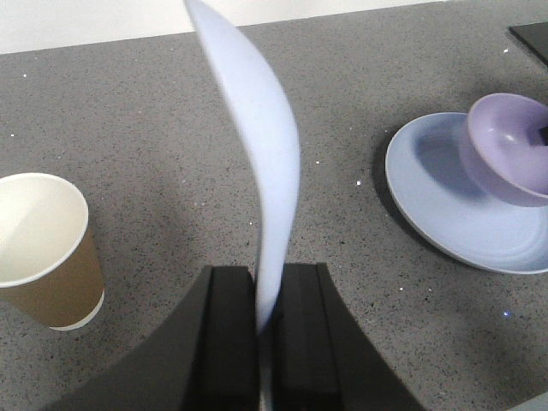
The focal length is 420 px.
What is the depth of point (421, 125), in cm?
52.9
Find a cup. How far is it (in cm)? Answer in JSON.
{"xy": [50, 270], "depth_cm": 27.1}
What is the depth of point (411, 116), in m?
0.582
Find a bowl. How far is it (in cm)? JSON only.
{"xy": [503, 149], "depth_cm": 50.8}
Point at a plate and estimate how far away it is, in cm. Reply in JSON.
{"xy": [491, 235], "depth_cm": 46.5}
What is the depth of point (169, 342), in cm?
8.1
